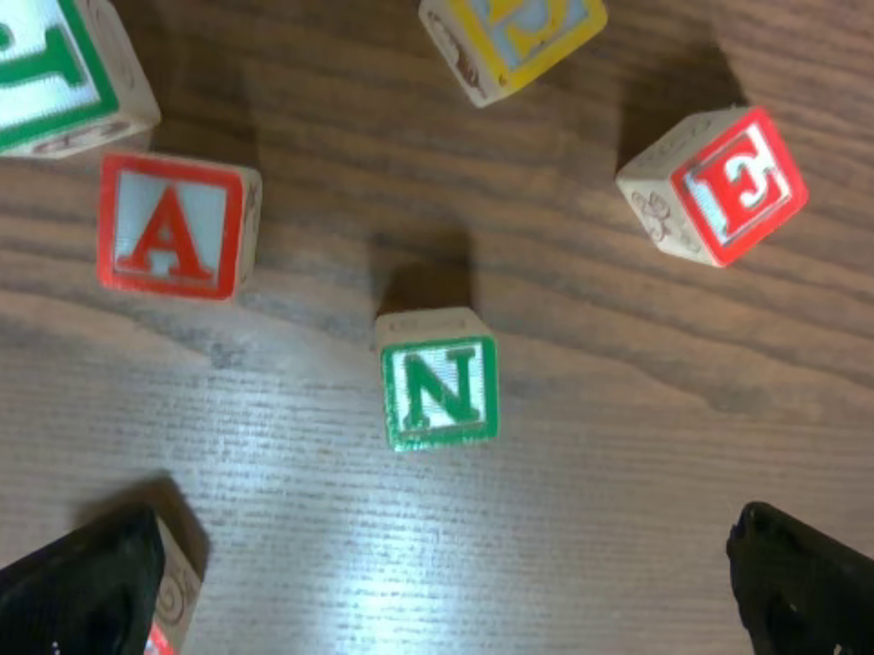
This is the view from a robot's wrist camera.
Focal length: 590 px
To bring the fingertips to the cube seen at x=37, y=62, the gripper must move 8.0 cm to the left, 6.8 cm up and 5.9 cm forward.
